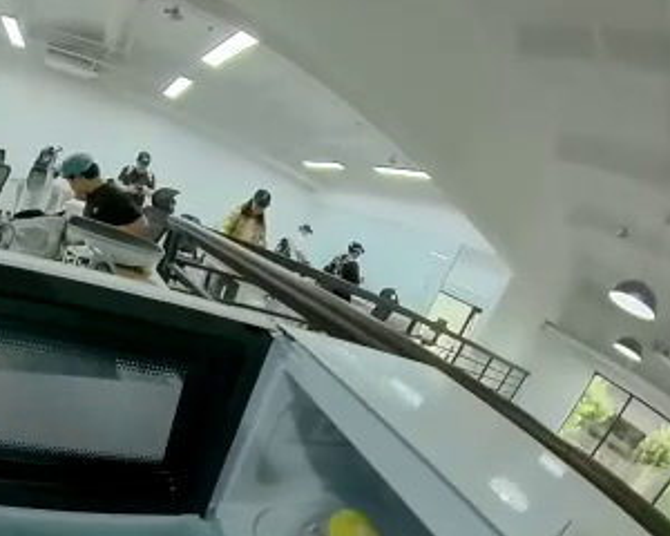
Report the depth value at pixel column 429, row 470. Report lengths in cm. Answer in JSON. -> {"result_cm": 14.9}
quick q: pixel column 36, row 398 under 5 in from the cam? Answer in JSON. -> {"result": false}
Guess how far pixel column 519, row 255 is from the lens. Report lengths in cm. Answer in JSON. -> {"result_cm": 424.3}
